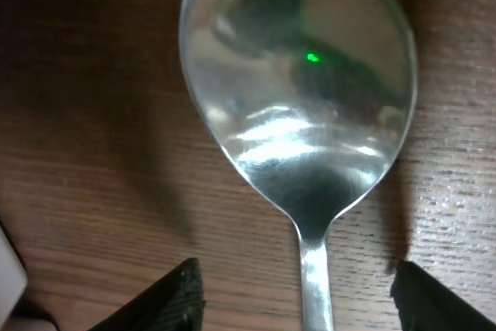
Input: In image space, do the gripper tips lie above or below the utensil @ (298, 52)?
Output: below
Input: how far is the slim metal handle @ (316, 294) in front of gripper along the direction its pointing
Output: ~0.7 cm
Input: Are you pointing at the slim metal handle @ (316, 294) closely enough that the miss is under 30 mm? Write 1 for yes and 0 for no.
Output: 1
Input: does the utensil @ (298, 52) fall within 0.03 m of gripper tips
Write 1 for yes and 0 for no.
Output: 0
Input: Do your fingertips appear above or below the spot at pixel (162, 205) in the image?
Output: below
